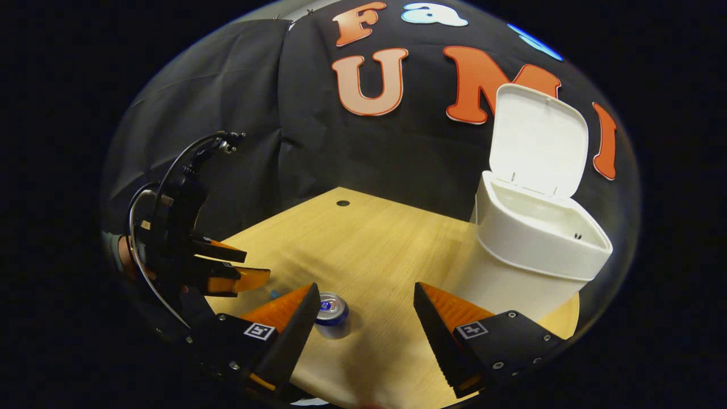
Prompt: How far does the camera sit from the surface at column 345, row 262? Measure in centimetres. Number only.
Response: 42.6

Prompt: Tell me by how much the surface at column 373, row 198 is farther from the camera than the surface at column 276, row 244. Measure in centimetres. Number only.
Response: 30.9

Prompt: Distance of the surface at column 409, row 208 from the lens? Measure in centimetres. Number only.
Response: 69.9

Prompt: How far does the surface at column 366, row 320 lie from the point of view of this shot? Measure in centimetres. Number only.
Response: 27.6

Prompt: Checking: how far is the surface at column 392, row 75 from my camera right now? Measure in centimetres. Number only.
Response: 42.2

